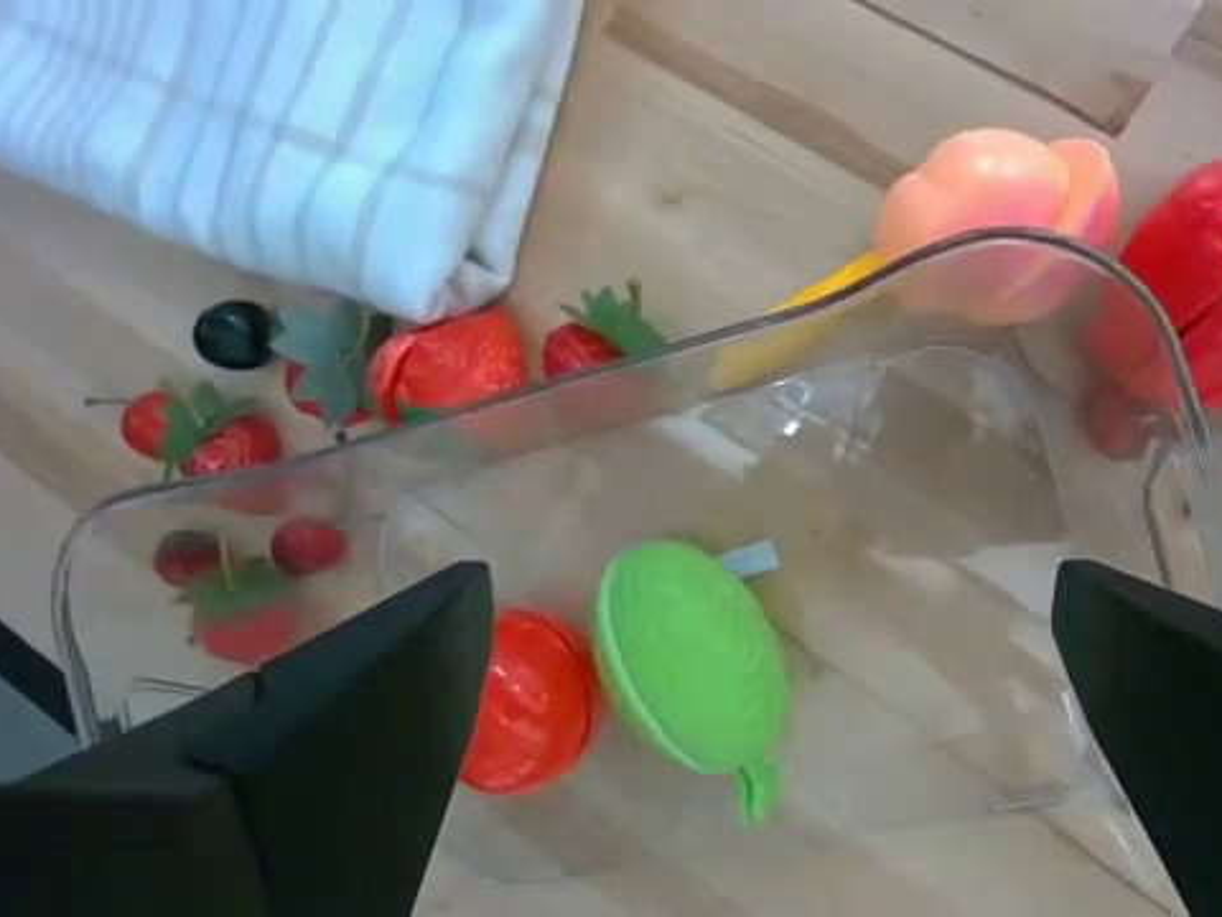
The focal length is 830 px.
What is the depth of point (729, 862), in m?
0.277
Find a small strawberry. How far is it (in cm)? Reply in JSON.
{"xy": [189, 548], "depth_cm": 29.6}
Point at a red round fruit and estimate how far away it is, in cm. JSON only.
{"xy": [538, 699], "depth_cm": 24.1}
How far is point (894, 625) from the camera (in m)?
0.259
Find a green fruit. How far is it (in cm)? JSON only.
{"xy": [686, 640], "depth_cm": 23.2}
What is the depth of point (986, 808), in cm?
25.6
